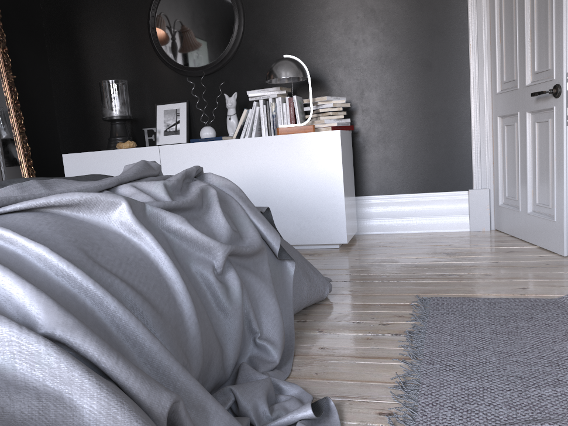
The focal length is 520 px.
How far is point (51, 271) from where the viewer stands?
46.2 inches

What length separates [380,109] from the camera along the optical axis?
4.31 metres

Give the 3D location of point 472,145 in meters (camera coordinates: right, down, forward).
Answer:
(1.50, -0.53, 4.13)

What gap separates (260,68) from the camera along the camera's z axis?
453 centimetres

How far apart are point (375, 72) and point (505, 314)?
2607 millimetres

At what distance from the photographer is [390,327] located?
2185 millimetres

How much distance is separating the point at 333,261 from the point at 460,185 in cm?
142

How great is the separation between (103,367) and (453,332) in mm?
1482

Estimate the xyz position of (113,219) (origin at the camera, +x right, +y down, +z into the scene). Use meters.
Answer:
(-0.51, 0.02, 1.56)

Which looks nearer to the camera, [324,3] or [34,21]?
[324,3]

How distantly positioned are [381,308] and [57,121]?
4073mm

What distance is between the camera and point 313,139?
3.83m

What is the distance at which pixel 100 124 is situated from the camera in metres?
5.03

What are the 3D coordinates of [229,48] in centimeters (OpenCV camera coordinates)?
(-47, -143, 452)

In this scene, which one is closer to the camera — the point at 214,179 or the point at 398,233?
the point at 214,179

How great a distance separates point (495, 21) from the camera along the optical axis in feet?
12.7

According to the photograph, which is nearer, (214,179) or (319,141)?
(214,179)

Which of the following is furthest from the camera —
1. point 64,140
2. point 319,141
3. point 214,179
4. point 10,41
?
point 64,140

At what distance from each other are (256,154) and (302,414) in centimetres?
276

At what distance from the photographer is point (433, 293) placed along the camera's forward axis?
262 cm

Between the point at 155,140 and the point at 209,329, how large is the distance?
3.48 m

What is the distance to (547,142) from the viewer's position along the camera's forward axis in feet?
10.8

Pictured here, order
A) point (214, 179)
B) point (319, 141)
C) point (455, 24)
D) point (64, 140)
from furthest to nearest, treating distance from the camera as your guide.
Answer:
1. point (64, 140)
2. point (455, 24)
3. point (319, 141)
4. point (214, 179)
